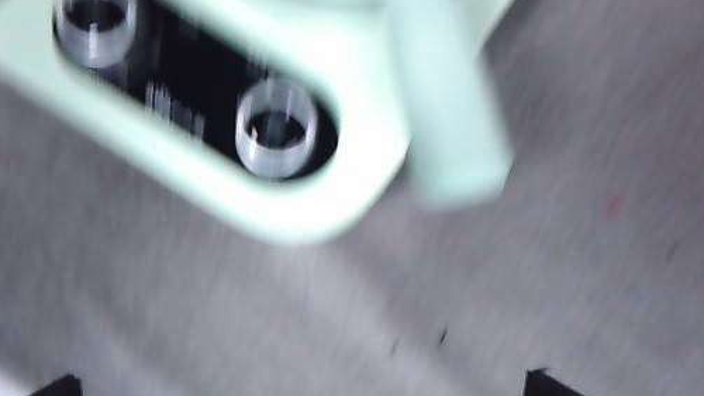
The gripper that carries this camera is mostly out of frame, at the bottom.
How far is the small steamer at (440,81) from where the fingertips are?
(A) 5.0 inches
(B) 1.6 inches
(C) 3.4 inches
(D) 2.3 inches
(A)
